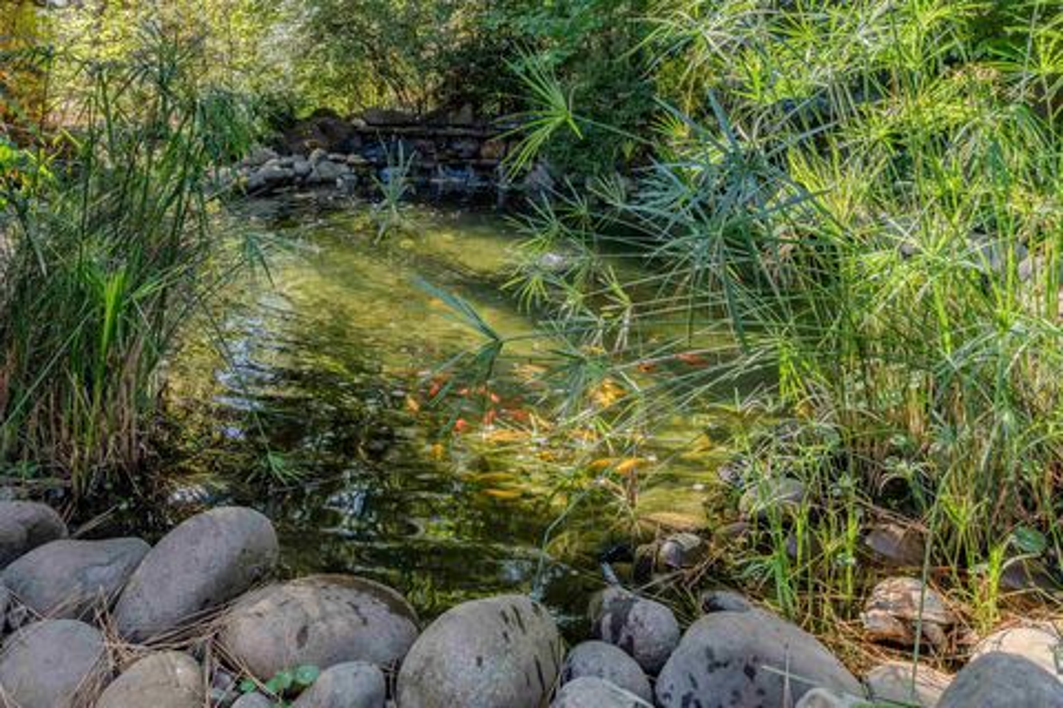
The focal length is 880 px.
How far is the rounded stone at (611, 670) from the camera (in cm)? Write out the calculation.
Edge pixels: (565, 663), (651, 684)
True span ≈ 18.7 cm
Span in pixels = √((651 - 565)² + (684 - 663)²) = 89 px
Distance from the camera = focal length · true span / span in pixels = 880 · 18.7 / 89 = 184.9 cm
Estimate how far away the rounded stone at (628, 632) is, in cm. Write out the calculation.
Edge pixels: (593, 596), (673, 650)
True span ≈ 22.0 cm
Span in pixels = √((673 - 593)² + (650 - 596)²) = 97 px
Distance from the camera = focal length · true span / span in pixels = 880 · 22.0 / 97 = 199.6 cm
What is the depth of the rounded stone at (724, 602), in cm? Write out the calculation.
Edge pixels: (700, 606), (754, 604)
True span ≈ 13.3 cm
Span in pixels = √((754 - 700)² + (606 - 604)²) = 54 px
Distance from the camera = focal length · true span / span in pixels = 880 · 13.3 / 54 = 216.7 cm
